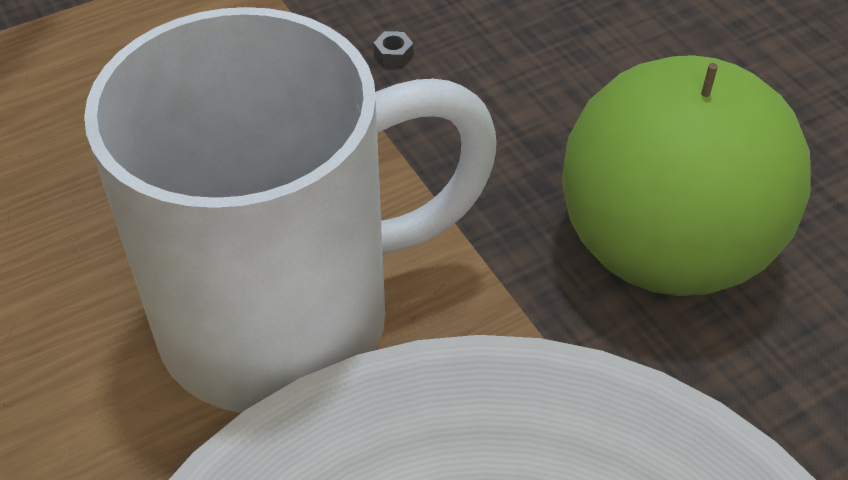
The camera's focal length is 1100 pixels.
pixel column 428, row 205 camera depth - 12.9in
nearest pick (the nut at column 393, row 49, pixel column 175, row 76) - pixel column 175, row 76
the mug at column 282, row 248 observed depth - 10.3in
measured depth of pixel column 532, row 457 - 11.7in
